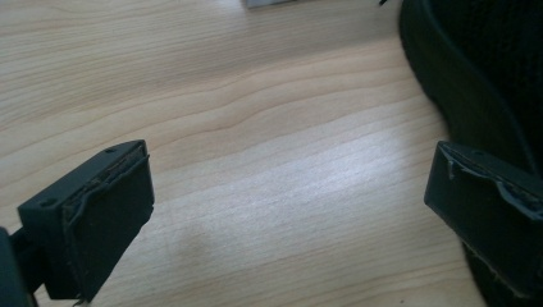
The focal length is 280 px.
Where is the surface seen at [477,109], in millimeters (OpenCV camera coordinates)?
(102, -22, 137)

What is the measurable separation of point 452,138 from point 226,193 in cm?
12.6

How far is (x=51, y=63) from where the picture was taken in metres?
0.163

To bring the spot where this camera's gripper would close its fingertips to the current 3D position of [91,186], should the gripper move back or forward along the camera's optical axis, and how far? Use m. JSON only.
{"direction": "back", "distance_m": 0.047}

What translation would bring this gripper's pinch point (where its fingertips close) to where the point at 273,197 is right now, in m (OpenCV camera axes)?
(-0.009, 0.019, 0.021)

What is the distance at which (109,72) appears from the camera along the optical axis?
0.162 meters

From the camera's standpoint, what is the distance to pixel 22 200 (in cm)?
12.5

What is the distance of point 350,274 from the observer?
11.8 cm

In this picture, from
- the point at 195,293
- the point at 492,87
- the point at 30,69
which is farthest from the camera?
the point at 30,69

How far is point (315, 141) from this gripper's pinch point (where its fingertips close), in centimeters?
3.9

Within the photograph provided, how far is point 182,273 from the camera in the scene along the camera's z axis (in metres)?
0.115

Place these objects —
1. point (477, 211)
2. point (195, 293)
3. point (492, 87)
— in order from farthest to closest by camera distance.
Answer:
1. point (492, 87)
2. point (195, 293)
3. point (477, 211)

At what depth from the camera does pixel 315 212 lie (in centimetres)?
13.0

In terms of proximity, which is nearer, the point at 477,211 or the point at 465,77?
the point at 477,211

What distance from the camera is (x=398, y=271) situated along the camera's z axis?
0.119 meters

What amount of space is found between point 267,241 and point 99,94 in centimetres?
12.3

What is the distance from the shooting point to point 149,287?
11.2 cm

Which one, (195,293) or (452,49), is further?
(452,49)

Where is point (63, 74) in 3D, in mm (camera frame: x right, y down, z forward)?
(-121, -46, 160)

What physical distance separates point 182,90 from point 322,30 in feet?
0.334

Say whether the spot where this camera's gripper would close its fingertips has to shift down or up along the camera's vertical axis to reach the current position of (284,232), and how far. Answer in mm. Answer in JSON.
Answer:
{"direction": "down", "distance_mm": 33}

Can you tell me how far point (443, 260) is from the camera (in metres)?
0.122

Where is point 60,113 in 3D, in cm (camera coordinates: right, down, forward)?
(-11.3, -2.2, 14.8)

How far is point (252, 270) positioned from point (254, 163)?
50mm

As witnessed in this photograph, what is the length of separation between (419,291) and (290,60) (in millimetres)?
139

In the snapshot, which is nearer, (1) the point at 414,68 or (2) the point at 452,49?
(2) the point at 452,49

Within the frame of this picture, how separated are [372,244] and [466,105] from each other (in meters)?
0.090
